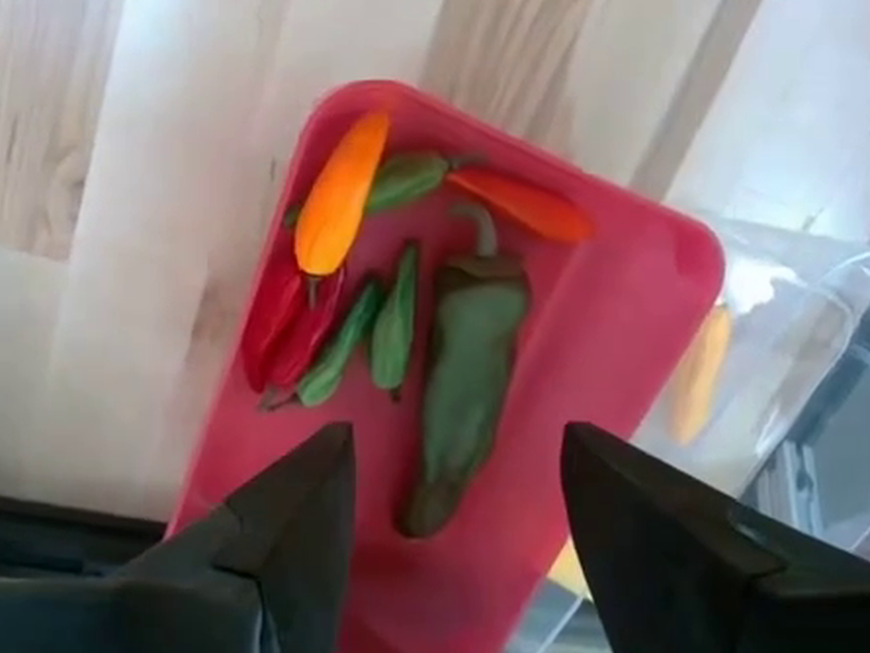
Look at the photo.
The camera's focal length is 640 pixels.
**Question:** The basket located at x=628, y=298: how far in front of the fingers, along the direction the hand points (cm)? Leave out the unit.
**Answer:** 10.6

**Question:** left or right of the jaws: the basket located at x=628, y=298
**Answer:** right

